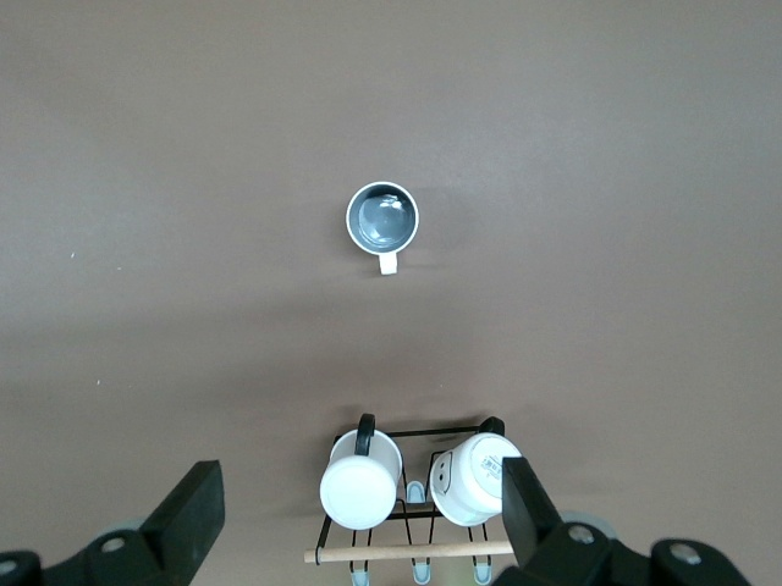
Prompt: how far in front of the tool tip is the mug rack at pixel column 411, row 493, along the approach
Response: ~14.0 inches

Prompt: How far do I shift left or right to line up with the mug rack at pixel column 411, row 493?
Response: 1.3 inches to the right

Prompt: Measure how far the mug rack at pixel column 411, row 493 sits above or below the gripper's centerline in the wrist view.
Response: 8.4 inches down

